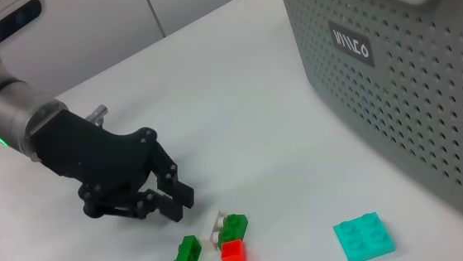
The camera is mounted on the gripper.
### Is the teal block located at (364, 238) neither left of the centre nor in the exact middle of the photo?
yes

### If this photo were printed across a two-page spread, which page would the teal block located at (364, 238) be on, right or left?
right

